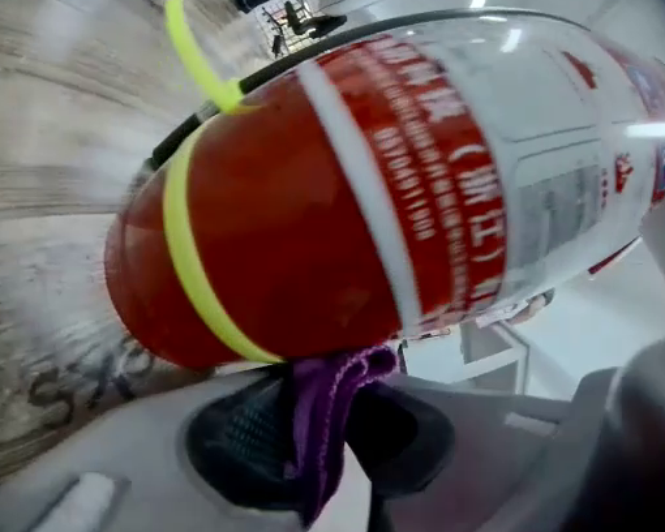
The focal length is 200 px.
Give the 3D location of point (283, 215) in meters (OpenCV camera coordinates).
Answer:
(-0.011, -0.011, 0.042)

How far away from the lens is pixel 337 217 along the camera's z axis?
4.3cm

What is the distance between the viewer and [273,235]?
4.4cm

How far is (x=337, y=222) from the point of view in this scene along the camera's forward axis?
43mm

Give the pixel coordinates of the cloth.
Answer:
(329, 415)

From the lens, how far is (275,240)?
4.5 centimetres

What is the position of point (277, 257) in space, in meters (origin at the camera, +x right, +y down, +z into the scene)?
(-0.013, -0.002, 0.046)

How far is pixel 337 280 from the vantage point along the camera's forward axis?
1.97 inches

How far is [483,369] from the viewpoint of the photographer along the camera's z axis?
0.81 m

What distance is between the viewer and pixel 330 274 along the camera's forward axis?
0.160 ft

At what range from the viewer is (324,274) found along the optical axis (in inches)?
1.91
